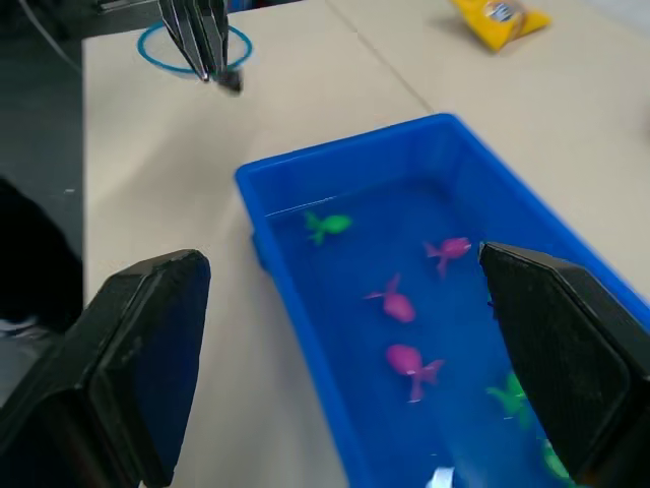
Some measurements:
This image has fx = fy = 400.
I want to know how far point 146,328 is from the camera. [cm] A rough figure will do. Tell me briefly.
In camera coordinates, point 146,328 has a depth of 6 cm.
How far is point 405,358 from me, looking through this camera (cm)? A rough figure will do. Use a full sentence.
From the viewpoint of this photo, point 405,358 is 25 cm away.
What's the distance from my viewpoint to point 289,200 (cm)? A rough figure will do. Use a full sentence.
From the look of it, point 289,200 is 33 cm from the camera.
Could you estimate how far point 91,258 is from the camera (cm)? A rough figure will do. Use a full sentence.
The distance between the camera and point 91,258 comes out to 34 cm.
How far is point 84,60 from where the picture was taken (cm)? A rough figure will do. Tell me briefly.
The image puts point 84,60 at a depth of 54 cm.
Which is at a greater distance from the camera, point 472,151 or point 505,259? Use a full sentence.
Between point 472,151 and point 505,259, the one lying at greater depth is point 472,151.
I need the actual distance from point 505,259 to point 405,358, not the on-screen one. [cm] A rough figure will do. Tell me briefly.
The estimated distance from point 405,358 to point 505,259 is 18 cm.
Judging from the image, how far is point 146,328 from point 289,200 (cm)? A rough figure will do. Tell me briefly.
As the crow flies, point 146,328 to point 289,200 is 28 cm.
